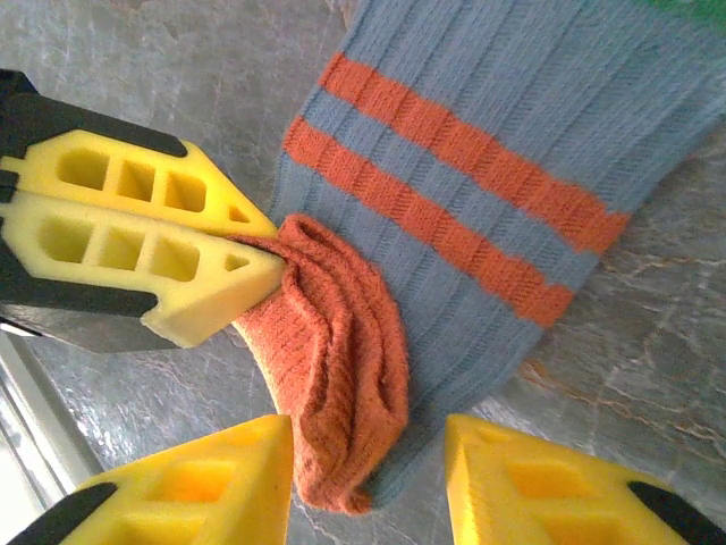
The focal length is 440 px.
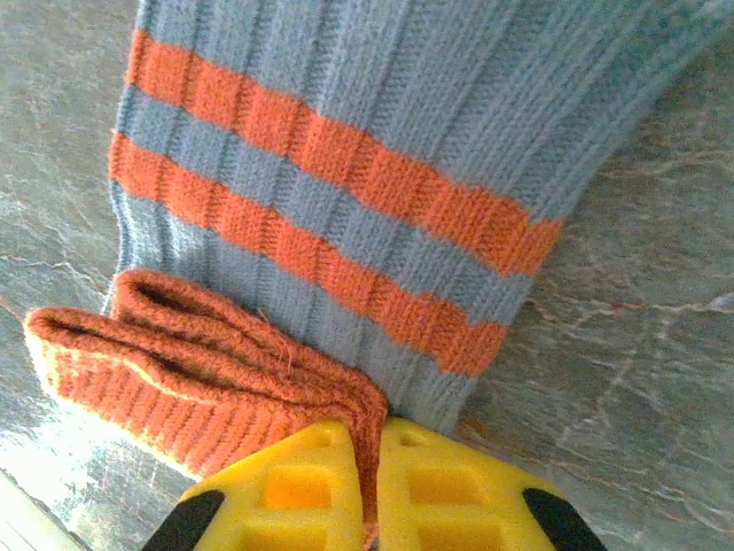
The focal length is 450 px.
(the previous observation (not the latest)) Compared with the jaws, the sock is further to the right in the image.
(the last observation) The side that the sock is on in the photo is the left.
